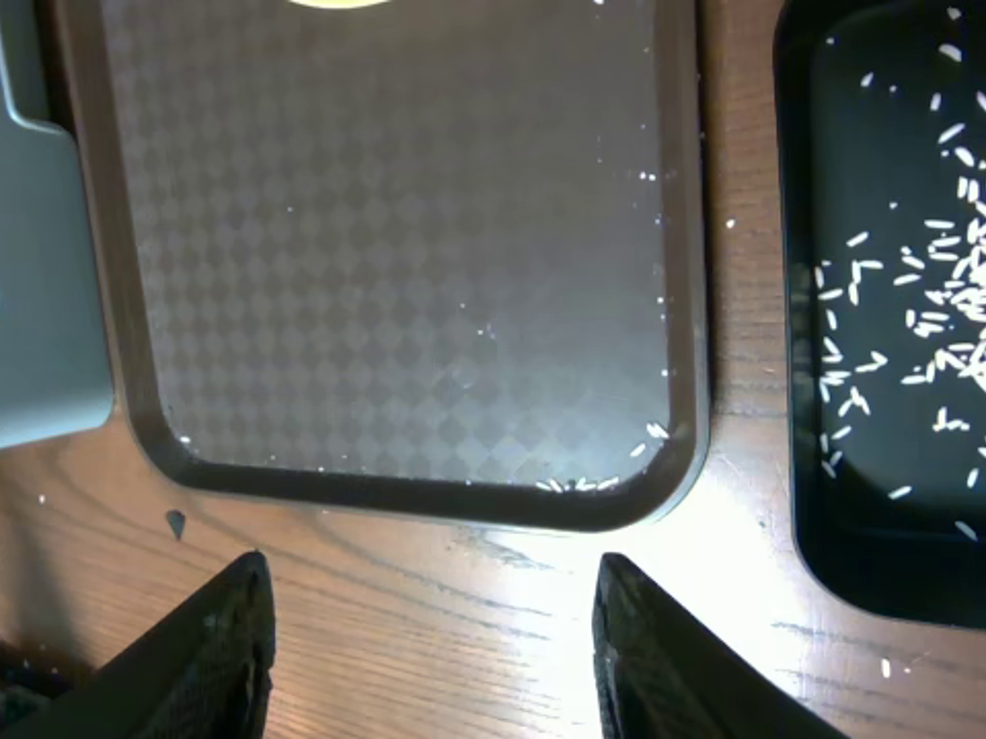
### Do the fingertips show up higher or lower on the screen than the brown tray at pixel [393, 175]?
In the photo, the fingertips appear lower than the brown tray at pixel [393, 175].

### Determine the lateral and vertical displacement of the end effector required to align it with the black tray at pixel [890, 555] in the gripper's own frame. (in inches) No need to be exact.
The alignment correction needed for the black tray at pixel [890, 555] in the gripper's frame is 6 inches right and 3 inches down.

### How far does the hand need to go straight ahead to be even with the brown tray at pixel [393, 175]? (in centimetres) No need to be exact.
The brown tray at pixel [393, 175] is 22 centimetres ahead.

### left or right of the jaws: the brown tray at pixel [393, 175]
Looks like left.

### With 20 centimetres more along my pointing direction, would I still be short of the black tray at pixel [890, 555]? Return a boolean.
False

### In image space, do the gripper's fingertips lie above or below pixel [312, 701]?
In the frame, the gripper's fingertips are above pixel [312, 701].

